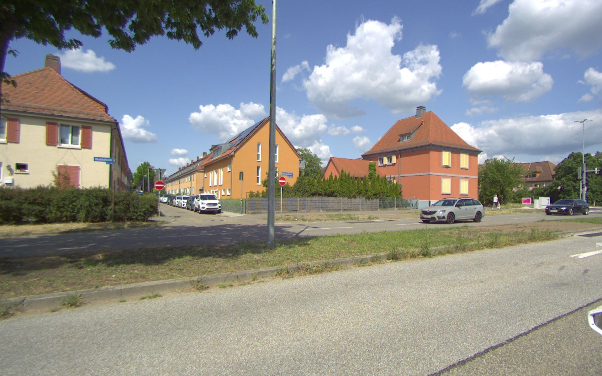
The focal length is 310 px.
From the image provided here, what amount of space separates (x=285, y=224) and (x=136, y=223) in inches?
292

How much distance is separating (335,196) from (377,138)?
16257 mm

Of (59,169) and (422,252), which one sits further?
(59,169)

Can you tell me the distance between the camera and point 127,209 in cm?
1581

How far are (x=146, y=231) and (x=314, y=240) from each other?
25.3 ft

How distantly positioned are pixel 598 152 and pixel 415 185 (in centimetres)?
7318

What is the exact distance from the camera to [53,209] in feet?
46.8

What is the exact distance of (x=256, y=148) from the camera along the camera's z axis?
39234mm

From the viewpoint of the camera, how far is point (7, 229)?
11963 mm

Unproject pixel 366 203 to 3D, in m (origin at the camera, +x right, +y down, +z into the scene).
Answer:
(5.98, 1.18, 29.15)

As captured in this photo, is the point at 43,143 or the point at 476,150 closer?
the point at 43,143

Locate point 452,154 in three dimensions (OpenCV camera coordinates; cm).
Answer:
(1593, -372, 3302)

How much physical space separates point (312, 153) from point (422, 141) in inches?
1256

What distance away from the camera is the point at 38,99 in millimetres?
20313

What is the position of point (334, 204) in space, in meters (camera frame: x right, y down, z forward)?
(2.78, 1.24, 27.31)

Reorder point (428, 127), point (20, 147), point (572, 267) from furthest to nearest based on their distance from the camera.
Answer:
point (428, 127) → point (20, 147) → point (572, 267)

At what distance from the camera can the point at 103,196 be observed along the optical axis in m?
15.1

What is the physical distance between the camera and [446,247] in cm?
774

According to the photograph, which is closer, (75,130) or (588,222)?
(588,222)

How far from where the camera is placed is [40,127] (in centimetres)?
1994

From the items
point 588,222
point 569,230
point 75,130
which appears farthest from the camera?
point 75,130

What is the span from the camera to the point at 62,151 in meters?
20.5

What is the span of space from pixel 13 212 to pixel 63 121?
8623 millimetres
